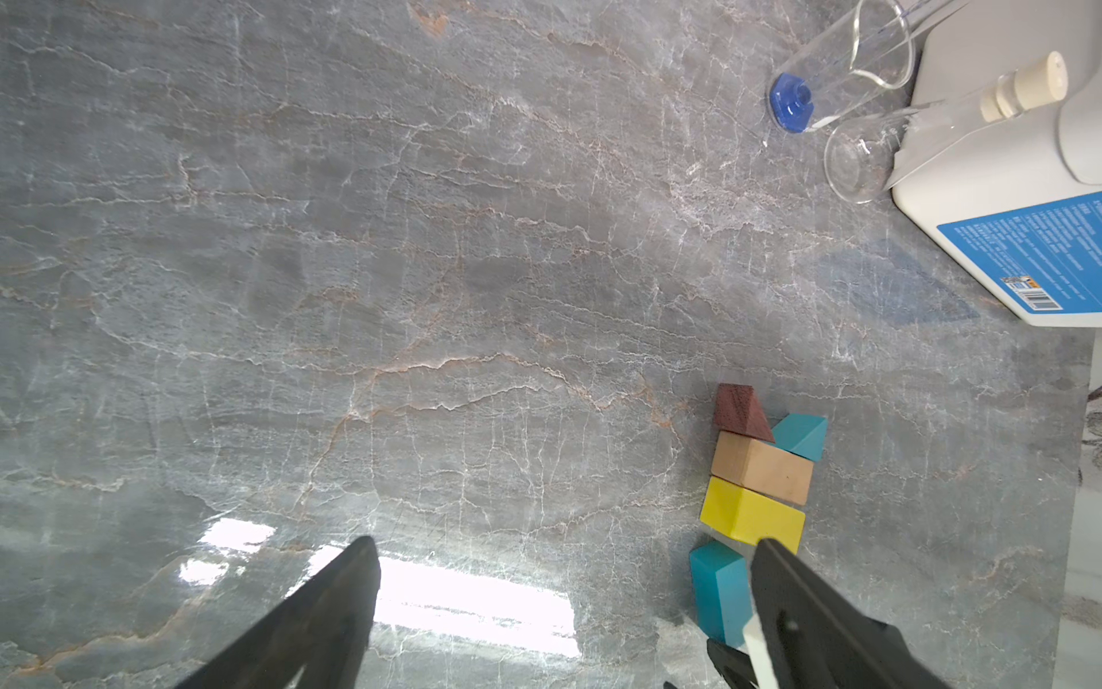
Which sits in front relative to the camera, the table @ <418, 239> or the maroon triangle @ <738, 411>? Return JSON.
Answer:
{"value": "table"}
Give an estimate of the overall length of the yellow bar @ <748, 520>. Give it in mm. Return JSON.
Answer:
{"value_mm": 65}
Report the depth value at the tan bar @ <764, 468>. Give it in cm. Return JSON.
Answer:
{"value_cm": 24.6}
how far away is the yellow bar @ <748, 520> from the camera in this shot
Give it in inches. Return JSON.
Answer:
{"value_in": 9.4}
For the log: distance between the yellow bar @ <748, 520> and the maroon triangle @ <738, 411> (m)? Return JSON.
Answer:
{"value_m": 0.063}
